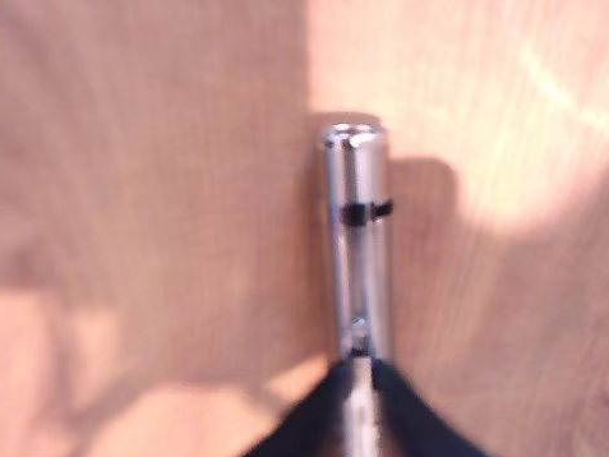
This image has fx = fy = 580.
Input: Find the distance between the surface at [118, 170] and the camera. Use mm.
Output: ~141 mm
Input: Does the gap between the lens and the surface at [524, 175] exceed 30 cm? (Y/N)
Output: N
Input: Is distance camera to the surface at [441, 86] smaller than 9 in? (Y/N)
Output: Y
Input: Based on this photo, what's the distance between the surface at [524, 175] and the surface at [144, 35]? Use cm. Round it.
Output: ~9 cm
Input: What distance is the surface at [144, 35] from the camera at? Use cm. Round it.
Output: ~13 cm
